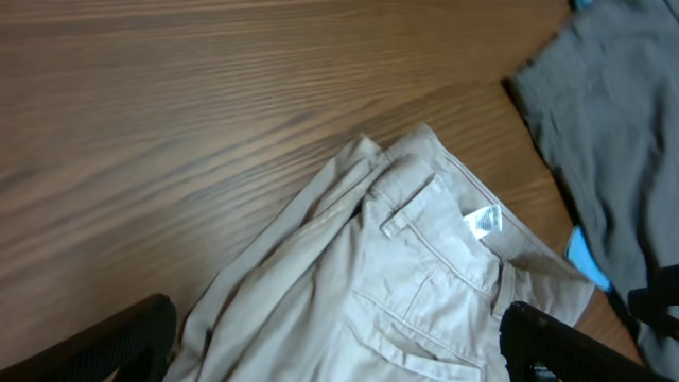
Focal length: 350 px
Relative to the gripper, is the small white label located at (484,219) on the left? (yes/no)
No.
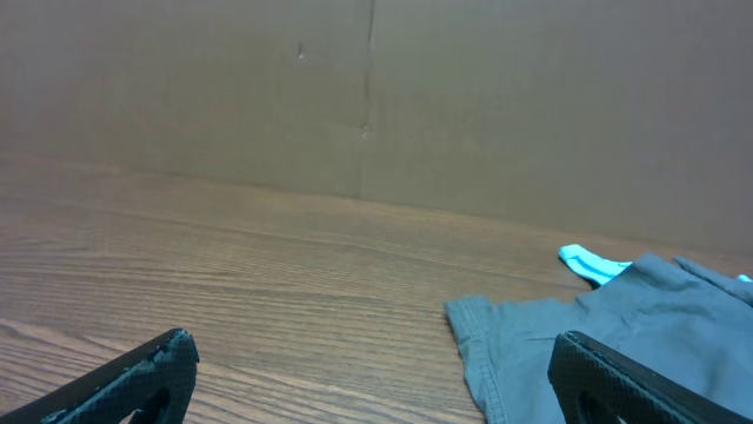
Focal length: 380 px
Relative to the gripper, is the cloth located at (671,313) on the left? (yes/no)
No.
